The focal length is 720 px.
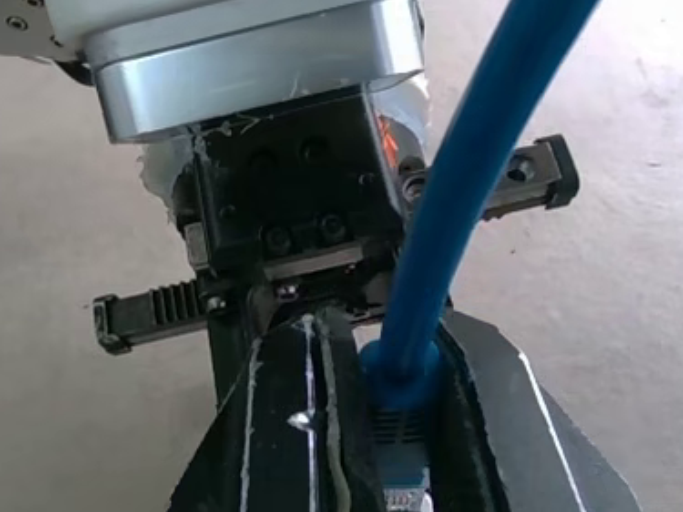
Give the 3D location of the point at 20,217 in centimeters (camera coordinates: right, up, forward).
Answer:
(-11.9, 1.4, 26.1)

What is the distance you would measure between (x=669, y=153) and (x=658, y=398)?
10.5cm

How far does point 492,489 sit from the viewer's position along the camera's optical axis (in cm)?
6.3

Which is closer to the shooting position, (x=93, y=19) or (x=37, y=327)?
(x=93, y=19)

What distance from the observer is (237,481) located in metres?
0.062

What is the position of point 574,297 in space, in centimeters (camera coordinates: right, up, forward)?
(6.2, -1.1, 19.7)

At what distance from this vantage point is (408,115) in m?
0.158

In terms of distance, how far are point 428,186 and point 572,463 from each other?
0.092 feet

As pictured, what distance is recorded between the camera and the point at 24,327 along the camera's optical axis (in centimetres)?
21.6

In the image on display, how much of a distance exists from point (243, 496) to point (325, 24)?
5.5 cm

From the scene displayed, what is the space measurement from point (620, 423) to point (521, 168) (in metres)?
0.065

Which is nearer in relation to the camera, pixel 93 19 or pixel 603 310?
pixel 93 19

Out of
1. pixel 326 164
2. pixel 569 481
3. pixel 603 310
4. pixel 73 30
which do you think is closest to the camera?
pixel 569 481

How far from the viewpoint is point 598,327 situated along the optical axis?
7.43 inches

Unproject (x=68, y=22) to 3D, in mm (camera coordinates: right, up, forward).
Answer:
(-32, 28, 83)

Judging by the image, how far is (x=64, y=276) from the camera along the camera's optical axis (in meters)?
0.232

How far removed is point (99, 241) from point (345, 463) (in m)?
0.197

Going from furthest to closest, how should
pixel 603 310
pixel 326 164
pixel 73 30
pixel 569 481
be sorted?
1. pixel 603 310
2. pixel 326 164
3. pixel 73 30
4. pixel 569 481

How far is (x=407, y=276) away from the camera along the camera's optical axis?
0.068m

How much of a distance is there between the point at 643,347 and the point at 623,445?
1.16 inches

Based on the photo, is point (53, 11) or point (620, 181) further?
point (620, 181)

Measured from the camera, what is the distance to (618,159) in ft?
0.801

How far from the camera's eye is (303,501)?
6.1 cm
